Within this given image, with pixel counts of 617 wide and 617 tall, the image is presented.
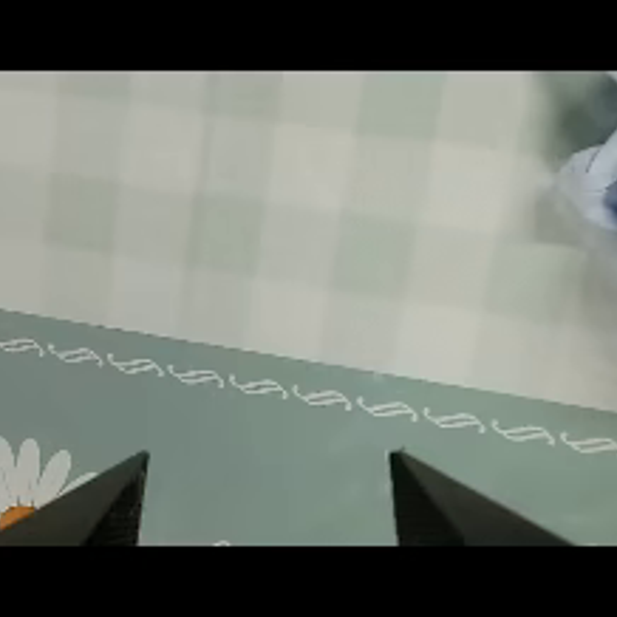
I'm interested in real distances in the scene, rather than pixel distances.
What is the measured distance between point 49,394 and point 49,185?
0.12 m

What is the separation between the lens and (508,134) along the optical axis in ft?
1.11

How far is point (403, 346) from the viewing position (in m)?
0.35

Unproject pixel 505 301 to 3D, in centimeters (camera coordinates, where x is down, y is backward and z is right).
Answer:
(-0.3, -34.3, 10.1)

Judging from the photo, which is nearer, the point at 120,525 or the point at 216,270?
the point at 120,525

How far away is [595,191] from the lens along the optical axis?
0.34 meters

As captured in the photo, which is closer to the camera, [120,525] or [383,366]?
[120,525]

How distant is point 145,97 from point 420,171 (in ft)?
0.49

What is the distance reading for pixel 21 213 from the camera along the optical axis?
360 millimetres

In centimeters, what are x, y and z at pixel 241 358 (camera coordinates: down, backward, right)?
(2.7, -35.8, -3.7)

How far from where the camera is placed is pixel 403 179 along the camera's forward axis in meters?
0.34

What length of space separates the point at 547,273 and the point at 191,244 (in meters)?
0.19

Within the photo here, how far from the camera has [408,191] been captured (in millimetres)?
344

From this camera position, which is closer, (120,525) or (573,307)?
(120,525)

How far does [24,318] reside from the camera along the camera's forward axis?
363mm

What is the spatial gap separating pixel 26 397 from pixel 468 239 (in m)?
0.26

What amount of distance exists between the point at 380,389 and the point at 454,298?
0.06m

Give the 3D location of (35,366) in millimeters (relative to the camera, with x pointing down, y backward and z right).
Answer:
(34, -366, -158)

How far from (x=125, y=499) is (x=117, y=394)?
8.20 inches

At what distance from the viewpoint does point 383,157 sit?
1.127 feet

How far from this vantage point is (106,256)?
35.9cm
